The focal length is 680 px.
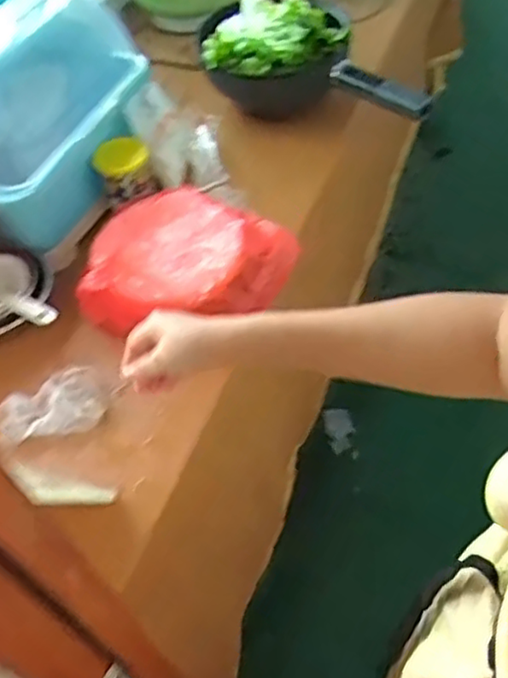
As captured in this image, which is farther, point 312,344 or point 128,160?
point 128,160

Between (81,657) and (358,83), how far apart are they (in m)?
0.93

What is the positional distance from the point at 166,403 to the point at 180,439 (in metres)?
0.05

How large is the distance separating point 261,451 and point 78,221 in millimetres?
635

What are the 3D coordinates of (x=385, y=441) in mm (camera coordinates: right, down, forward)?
(317, 245, 1635)

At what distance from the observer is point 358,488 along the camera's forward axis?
1697 millimetres

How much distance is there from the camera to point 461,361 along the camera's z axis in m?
0.48

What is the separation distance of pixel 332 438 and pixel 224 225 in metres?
0.85

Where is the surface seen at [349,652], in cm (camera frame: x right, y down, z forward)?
(24.0, 77.4, 173.8)

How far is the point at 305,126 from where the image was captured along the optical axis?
4.330ft

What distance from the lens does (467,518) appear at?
1.67m

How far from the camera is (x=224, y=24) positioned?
123.4 centimetres

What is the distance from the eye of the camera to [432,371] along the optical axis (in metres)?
0.50

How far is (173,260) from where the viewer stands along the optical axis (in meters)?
0.91

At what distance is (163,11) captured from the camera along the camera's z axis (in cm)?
129.3

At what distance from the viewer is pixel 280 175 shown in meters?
1.44

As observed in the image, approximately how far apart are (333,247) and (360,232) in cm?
7.8

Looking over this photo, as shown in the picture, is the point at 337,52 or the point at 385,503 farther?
the point at 385,503

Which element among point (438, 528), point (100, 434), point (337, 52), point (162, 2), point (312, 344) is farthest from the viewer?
point (438, 528)

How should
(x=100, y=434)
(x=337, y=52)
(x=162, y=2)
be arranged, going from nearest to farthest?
(x=100, y=434) → (x=337, y=52) → (x=162, y=2)

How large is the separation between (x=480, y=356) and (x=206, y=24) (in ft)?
3.42

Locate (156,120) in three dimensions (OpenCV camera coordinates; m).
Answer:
(-0.152, -0.342, 1.044)
